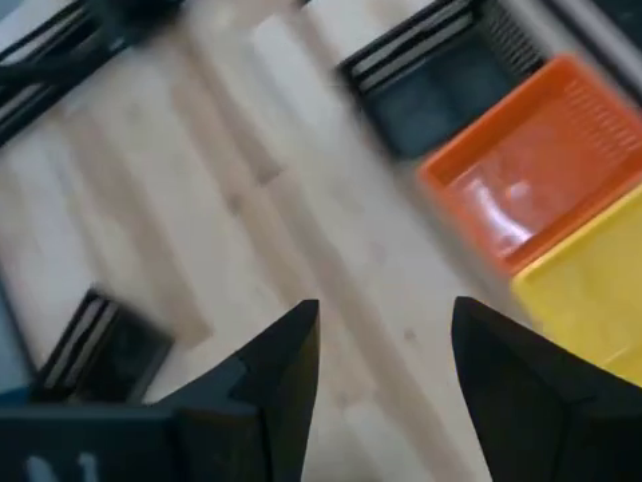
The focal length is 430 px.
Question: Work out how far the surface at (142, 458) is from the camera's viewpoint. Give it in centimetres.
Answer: 3.5 cm

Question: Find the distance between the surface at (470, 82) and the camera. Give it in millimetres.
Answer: 423 mm

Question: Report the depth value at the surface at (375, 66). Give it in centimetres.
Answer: 43.9 cm

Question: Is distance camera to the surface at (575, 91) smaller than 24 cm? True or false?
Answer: false

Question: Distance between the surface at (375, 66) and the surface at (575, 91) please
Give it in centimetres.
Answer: 19.0 cm

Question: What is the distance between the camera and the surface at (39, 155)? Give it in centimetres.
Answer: 62.3 cm

